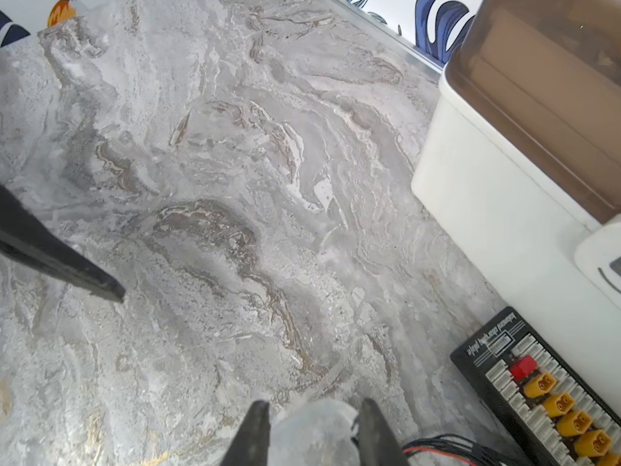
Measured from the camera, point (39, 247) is 145 millimeters away.
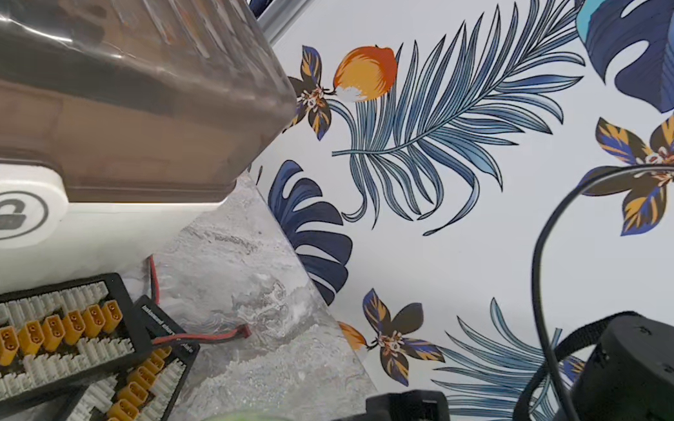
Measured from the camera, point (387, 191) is 633 millimeters away.
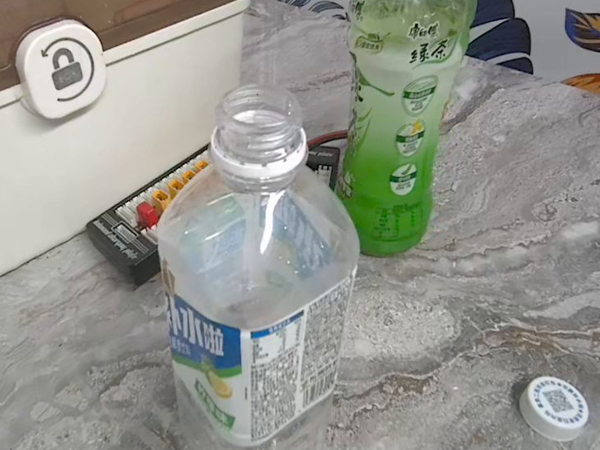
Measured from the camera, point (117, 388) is 311 millimeters away.
